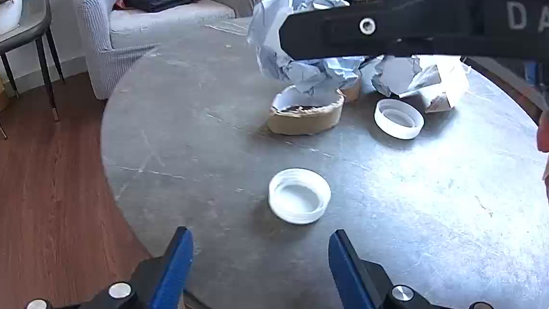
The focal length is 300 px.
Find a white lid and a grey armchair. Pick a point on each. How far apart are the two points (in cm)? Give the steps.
White lid: at (300, 195), depth: about 15.7 cm
Grey armchair: at (113, 37), depth: about 85.7 cm
Offset across the image: about 67.7 cm
Depth offset = 85.7 - 15.7 = 70.0 cm
Distance = sqrt(offset across the image^2 + depth offset^2) = sqrt(67.7^2 + 70.0^2) = 97.4 cm
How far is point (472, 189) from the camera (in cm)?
16.6
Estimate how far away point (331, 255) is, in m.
0.113
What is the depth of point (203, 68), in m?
0.269
